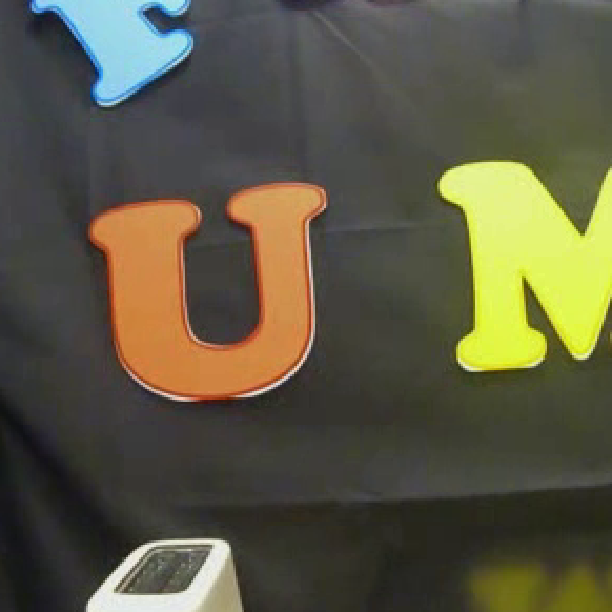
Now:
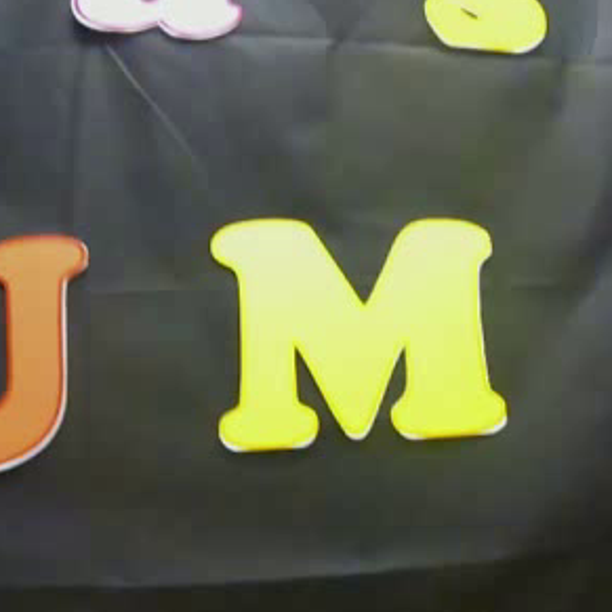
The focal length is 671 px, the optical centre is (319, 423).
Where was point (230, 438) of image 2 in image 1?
[467, 360]
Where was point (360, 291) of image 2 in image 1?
[577, 224]
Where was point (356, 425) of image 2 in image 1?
[580, 347]
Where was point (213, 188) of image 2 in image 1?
[434, 134]
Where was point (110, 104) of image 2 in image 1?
[326, 61]
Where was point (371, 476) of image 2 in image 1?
[595, 394]
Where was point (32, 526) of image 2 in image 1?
[283, 447]
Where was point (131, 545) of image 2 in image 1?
[380, 461]
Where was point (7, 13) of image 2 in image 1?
out of view
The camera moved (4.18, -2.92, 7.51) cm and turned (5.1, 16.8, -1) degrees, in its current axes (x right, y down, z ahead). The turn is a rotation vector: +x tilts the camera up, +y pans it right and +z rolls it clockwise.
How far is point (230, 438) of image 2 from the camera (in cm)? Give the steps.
Same point in image 1: (467, 360)
Lens distortion: too large to triangulate
Estimated depth ~ 70.5 cm
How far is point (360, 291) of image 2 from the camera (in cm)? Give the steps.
Same point in image 1: (577, 224)
Lens distortion: too large to triangulate
Estimated depth ~ 72.8 cm
